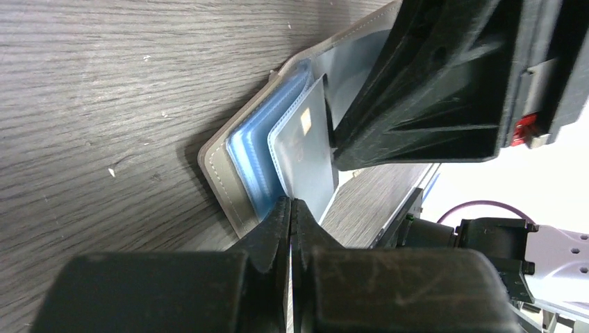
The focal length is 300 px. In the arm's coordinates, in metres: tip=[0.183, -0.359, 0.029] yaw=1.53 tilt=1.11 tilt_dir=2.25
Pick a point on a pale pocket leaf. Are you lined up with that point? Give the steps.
Pale pocket leaf: pixel (308, 163)
Where the gripper would land if it went straight down: (266, 198)
Error right in the image: about 0.012 m
Error up in the image: about 0.020 m
Image right, in the arm's axes = (cos(yaw), sin(yaw)) = (cos(1.53), sin(1.53)) = (0.041, 0.999)
Image up, in the arm's axes = (-sin(yaw), cos(yaw)) = (-0.999, 0.041)
Move = error right * image right + error up * image up = 0.012 * (0.041, 0.999) + 0.020 * (-0.999, 0.041) = (-0.019, 0.013) m
Target = tip + move = (0.183, -0.359) + (-0.019, 0.013) = (0.164, -0.346) m
Distance to move = sqrt((-0.019)^2 + 0.013^2) = 0.023 m
Lined up (within 0.02 m)? 0.023 >= 0.02, so no
